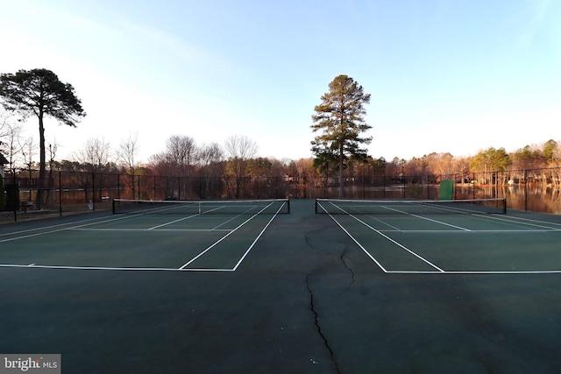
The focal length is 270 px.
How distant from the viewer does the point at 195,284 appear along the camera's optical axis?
5.13 m

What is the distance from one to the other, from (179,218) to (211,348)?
13.8 meters

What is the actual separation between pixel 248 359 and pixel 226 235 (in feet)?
25.1

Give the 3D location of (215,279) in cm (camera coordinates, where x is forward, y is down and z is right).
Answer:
(537, 183, -128)

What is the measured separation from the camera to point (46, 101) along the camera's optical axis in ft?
79.9

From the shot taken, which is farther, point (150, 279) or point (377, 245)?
point (377, 245)

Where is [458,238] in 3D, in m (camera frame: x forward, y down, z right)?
(9.35, 1.77, 6.07)

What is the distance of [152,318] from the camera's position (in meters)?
3.79

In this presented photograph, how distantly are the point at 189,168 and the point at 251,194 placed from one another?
16126mm

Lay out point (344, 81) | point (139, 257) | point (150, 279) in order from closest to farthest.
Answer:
1. point (150, 279)
2. point (139, 257)
3. point (344, 81)

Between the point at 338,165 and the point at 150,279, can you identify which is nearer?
the point at 150,279

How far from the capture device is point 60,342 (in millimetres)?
3209

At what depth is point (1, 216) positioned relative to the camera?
1806cm

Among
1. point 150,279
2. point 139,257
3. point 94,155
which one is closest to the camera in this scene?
point 150,279

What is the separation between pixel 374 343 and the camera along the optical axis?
3125mm

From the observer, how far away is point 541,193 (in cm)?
3903

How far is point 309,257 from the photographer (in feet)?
23.0

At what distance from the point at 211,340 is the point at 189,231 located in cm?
851

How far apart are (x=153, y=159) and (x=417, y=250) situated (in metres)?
51.5

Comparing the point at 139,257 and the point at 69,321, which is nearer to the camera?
the point at 69,321

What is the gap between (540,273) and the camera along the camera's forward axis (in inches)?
223

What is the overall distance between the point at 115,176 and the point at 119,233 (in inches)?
1216

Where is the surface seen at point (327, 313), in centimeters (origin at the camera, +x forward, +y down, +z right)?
(392, 181, 67)
